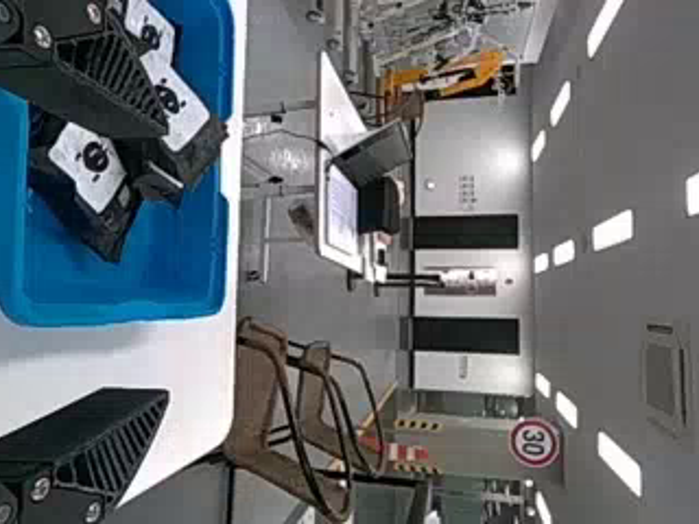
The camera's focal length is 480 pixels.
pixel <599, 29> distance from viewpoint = 5397 millimeters.
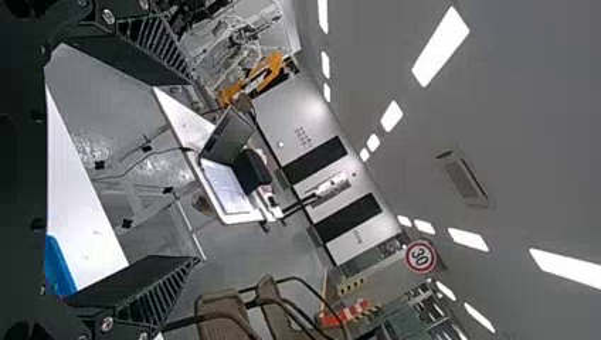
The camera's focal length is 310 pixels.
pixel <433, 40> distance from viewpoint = 2949 millimeters.
